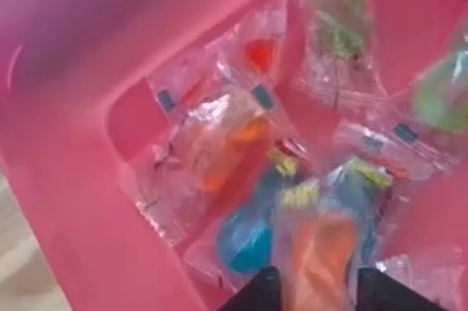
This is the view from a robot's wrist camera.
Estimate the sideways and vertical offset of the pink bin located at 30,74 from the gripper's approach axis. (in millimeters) 98mm to the left and 44mm up
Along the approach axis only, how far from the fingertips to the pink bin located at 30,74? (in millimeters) About 72mm
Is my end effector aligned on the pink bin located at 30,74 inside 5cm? Nope
